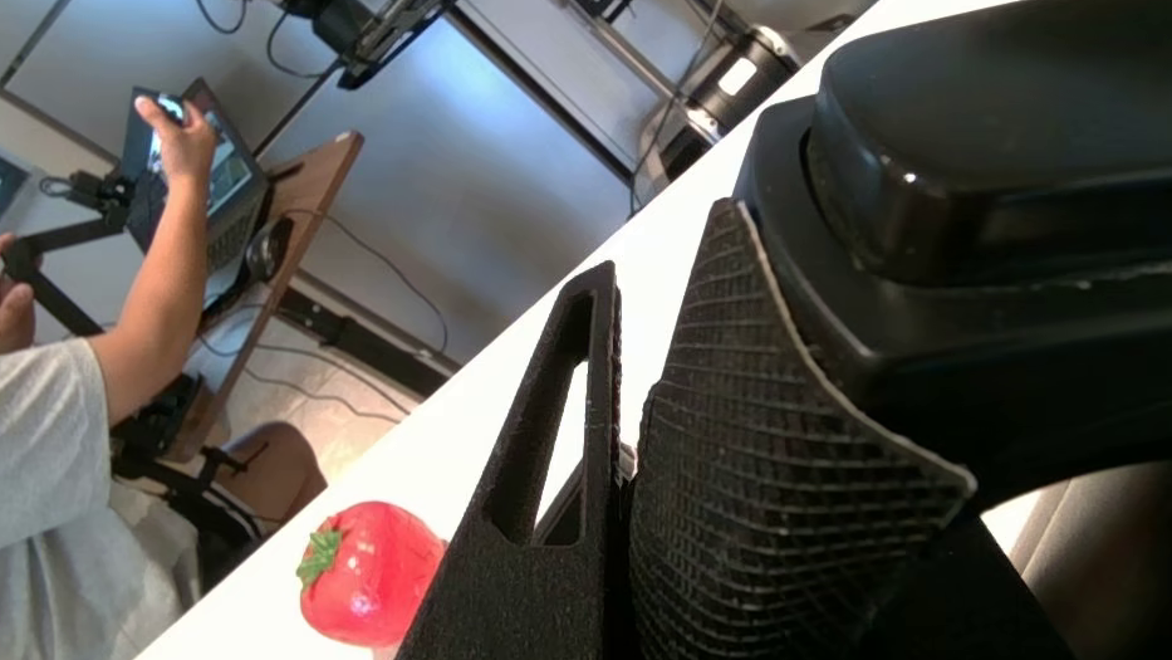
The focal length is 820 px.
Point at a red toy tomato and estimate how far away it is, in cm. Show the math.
Location: (369, 560)
Edges: (333, 637), (395, 507)
Span in the image = √((395 - 333)² + (637 - 507)²) = 144 px
True span ≈ 7.2 cm
Distance = focal length × true span / span in the image = 820 × 7.2 / 144 = 41.0 cm
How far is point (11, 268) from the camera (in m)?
1.014
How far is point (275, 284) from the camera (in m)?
1.075
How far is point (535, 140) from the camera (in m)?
1.657
